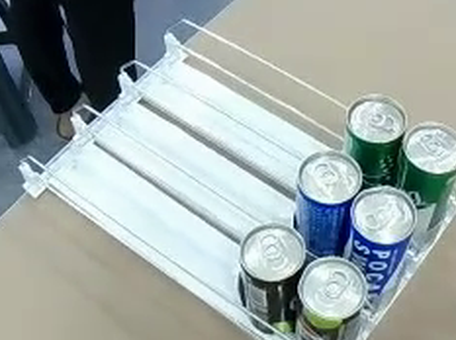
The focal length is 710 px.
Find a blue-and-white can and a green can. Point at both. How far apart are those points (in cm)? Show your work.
Blue-and-white can: at (382, 215), depth ≈ 53.8 cm
Green can: at (374, 118), depth ≈ 58.6 cm
Offset in the image plane ≈ 8.3 cm
Depth offset = 58.6 - 53.8 = 4.8 cm
Straight-line distance = sqrt(offset in the image plane^2 + depth offset^2) = sqrt(8.3^2 + 4.8^2) = 9.6 cm
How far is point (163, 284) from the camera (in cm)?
66.5
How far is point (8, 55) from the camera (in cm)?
198.4
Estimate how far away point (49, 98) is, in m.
1.686
